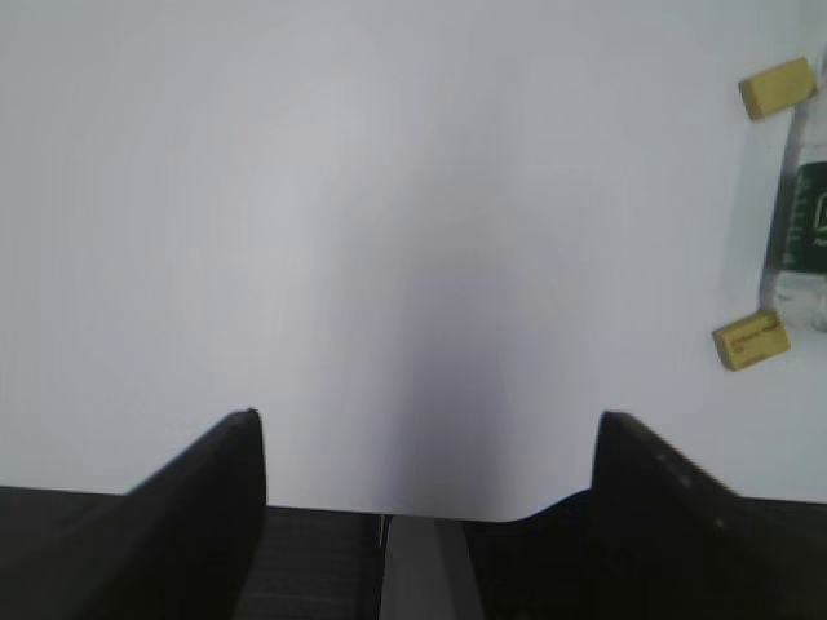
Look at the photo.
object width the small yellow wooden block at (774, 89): 20 mm.
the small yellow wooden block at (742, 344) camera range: 328 mm.
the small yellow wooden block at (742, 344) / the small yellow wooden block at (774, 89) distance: 127 mm.
